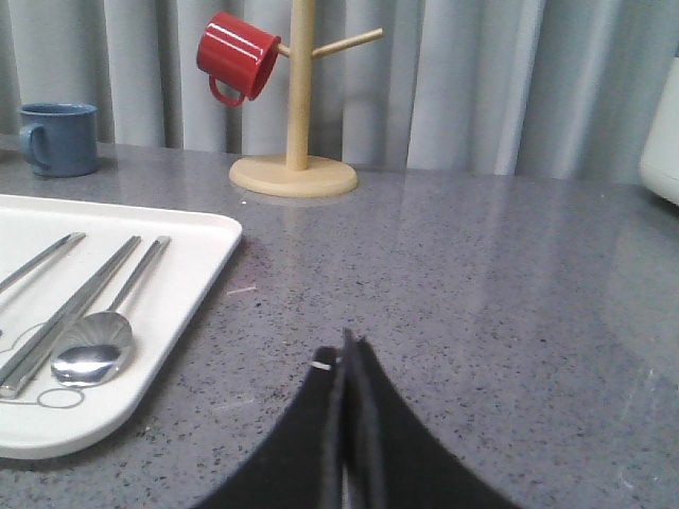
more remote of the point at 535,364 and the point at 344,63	The point at 344,63
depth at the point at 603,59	64 cm
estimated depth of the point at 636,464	23 cm
